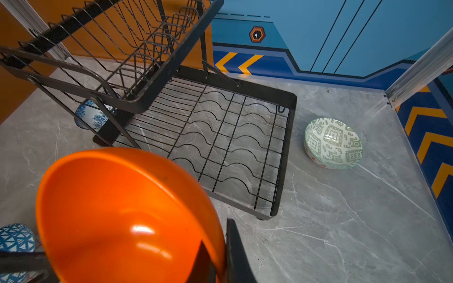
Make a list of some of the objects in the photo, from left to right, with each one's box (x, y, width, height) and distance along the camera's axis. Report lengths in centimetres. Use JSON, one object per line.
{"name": "blue patterned bowl", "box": [74, 100, 39, 29], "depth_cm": 43.0}
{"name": "green patterned bowl", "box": [304, 118, 59, 51], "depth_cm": 39.1}

